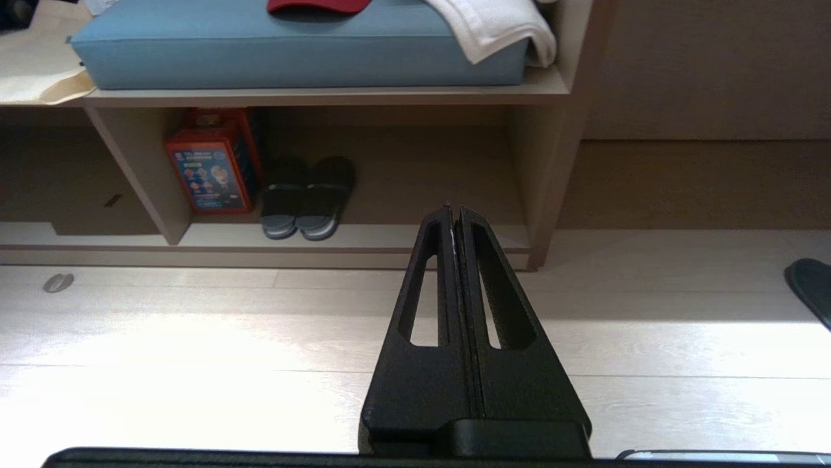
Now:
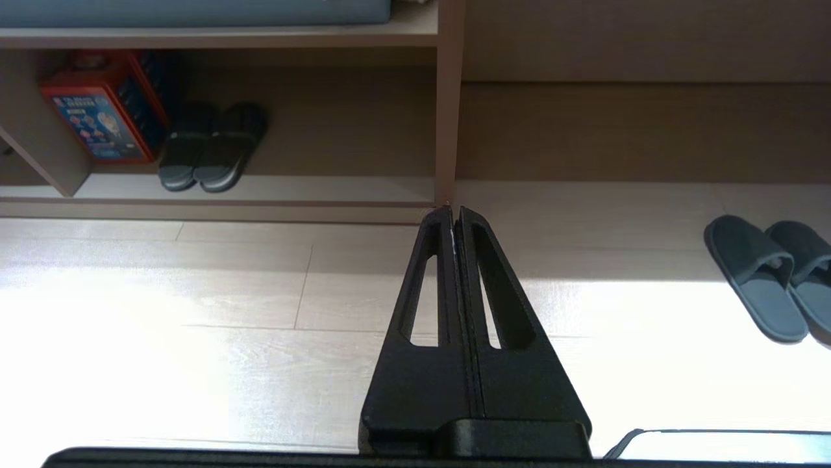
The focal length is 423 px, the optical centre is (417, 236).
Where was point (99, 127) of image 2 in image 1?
[209, 179]
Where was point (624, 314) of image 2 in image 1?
[728, 354]
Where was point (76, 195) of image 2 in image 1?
[181, 243]
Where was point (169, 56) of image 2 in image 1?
[261, 116]
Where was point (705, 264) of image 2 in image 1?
[794, 305]
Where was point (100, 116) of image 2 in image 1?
[214, 168]
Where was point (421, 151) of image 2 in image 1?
[507, 202]
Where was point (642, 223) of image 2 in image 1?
[722, 267]
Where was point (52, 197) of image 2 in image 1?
[158, 245]
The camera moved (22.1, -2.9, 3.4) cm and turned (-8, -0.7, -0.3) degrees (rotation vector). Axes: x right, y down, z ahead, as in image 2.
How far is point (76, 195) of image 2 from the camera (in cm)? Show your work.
Same point in image 1: (181, 243)
Lens distortion: small
Corrected for the turn = (181, 243) rotated by (8, 0.7, 0.3) degrees = (186, 183)
Parallax in x = 186 - 76 = 110 px
Pixels from centre = 186 - 417 = -231 px
Depth = (focal length * move right - pixels from centre * move ahead) / parallax = (423 * 22.1 - (-231) * 3.4) / 110 = (9348.3 - (-785.4)) / 110 = 10133.7 / 110 = 92.1 cm
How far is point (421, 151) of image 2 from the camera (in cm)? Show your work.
Same point in image 1: (507, 202)
Lens distortion: small
Corrected for the turn = (507, 202) rotated by (8, 0.7, 0.3) degrees = (515, 142)
Parallax in x = 515 - 421 = 94 px
Pixels from centre = 515 - 417 = 98 px
Depth = (focal length * move right - pixels from centre * move ahead) / parallax = (423 * 22.1 - 98 * 3.4) / 94 = (9348.3 - 333.2) / 94 = 9015.1 / 94 = 95.9 cm
